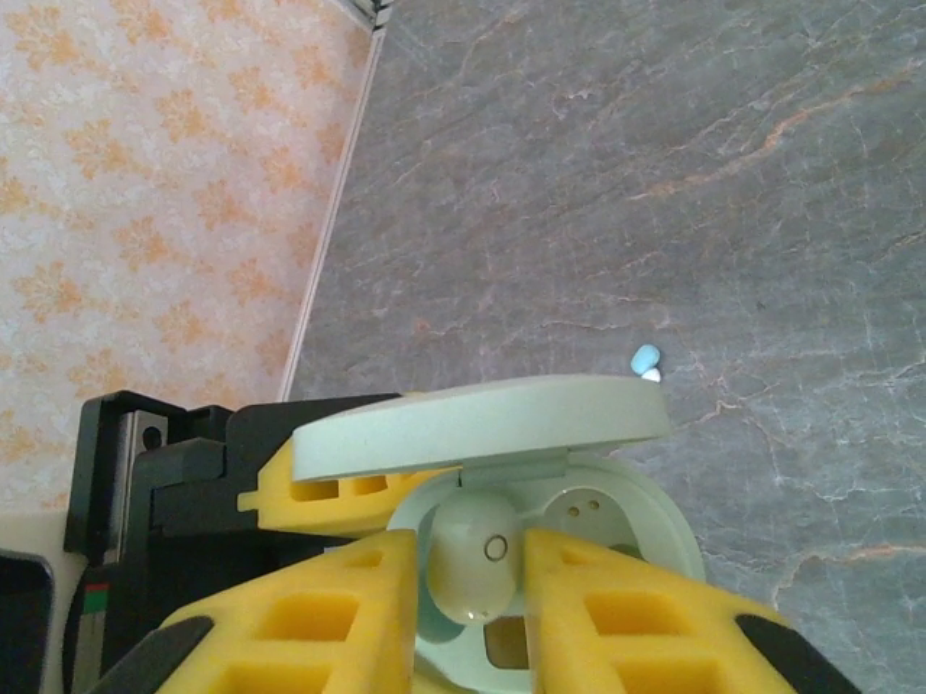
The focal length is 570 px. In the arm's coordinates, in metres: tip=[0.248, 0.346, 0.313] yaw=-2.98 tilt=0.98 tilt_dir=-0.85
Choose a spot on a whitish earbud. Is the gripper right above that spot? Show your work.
Whitish earbud: pixel (466, 557)
Where the gripper would land: (471, 554)
Gap right in the picture: about 0.002 m
Gap up in the picture: about 0.000 m
Picture right, in the arm's axes = (cos(yaw), sin(yaw)) = (cos(-2.98), sin(-2.98)) = (-0.987, -0.161)
Picture up, in the arm's axes = (-sin(yaw), cos(yaw)) = (0.161, -0.987)
Move = gap right * picture right + gap up * picture up = 0.002 * (-0.987, -0.161) + 0.000 * (0.161, -0.987) = (-0.002, 0.000) m
New position = tip + move = (0.248, 0.346) + (-0.002, 0.000) = (0.246, 0.346) m
Length of the move = sqrt((-0.002)^2 + 0.000^2) = 0.002 m
Lined up (within 0.02 m)? 0.002 < 0.02, so yes
